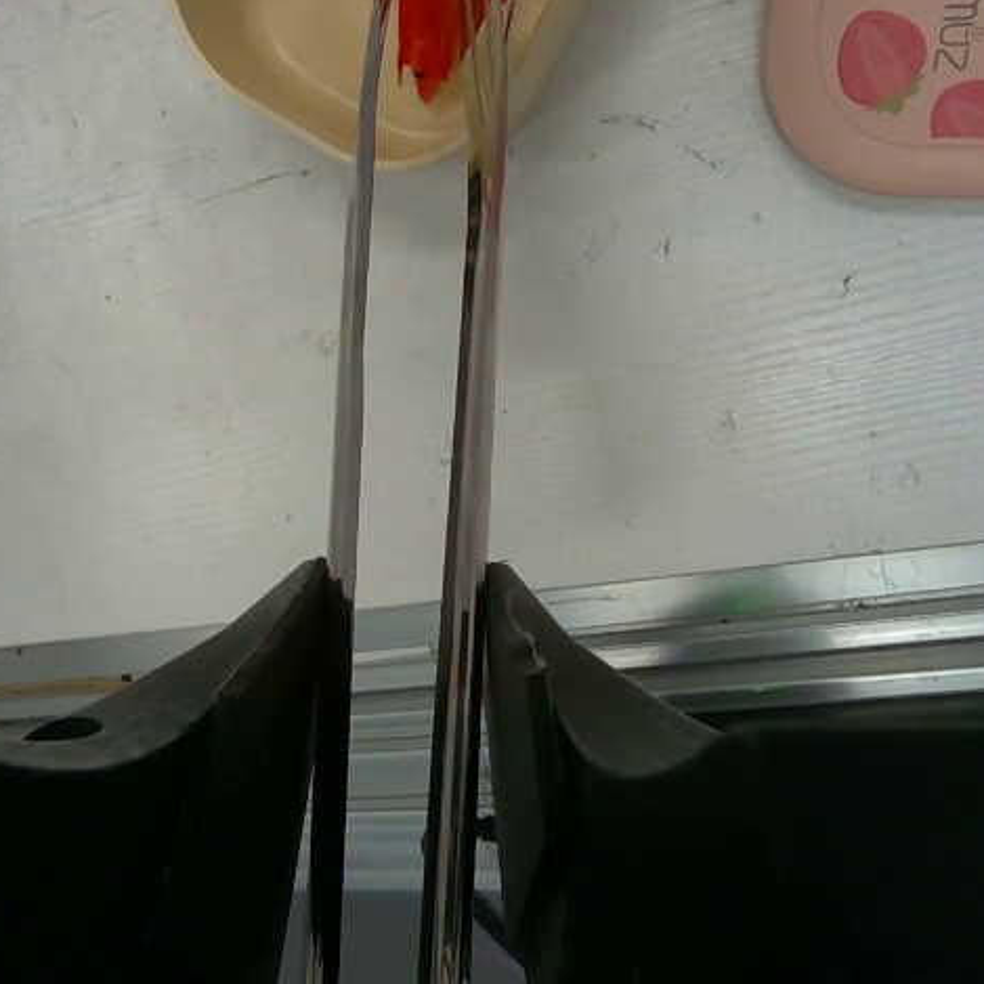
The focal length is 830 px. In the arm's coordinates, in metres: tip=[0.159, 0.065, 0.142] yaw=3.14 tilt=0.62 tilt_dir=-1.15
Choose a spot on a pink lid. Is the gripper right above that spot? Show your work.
Pink lid: pixel (934, 72)
Where the gripper would land: (538, 417)
Offset right in the image ≈ 0.098 m
Offset up in the image ≈ 0.098 m
Image right, in the arm's axes = (cos(yaw), sin(yaw)) = (cos(3.14), sin(3.14)) = (-1.000, 0.002)
Image up, in the arm's axes = (-sin(yaw), cos(yaw)) = (-0.002, -1.000)
Move = offset right · image right + offset up · image up = 0.098 · (-1.000, 0.002) + 0.098 · (-0.002, -1.000) = (-0.098, -0.098) m
Target = tip + move = (0.159, 0.065) + (-0.098, -0.098) = (0.061, -0.033) m
Distance to move = √((-0.098)² + (-0.098)²) = 0.139 m
Lined up (within 0.02 m)? 0.139 ≥ 0.02, so no
